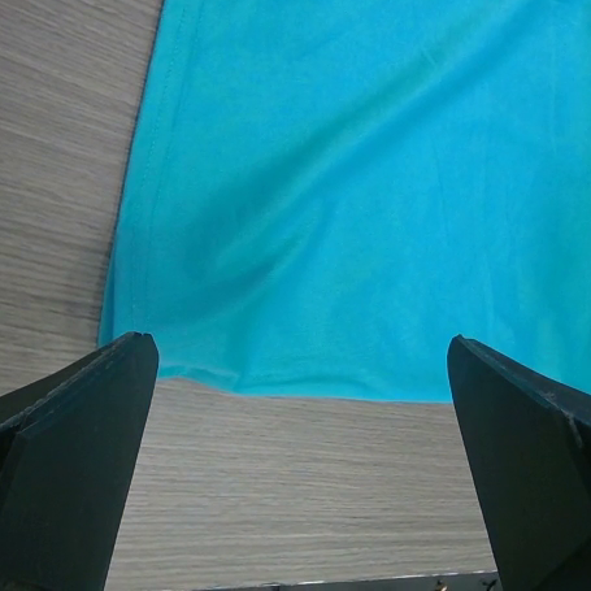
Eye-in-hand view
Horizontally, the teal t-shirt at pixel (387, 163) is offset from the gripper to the right.
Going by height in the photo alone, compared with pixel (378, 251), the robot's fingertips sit lower.
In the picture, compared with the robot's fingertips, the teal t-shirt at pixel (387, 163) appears higher.
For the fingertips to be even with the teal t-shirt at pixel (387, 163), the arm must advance 168 millimeters.
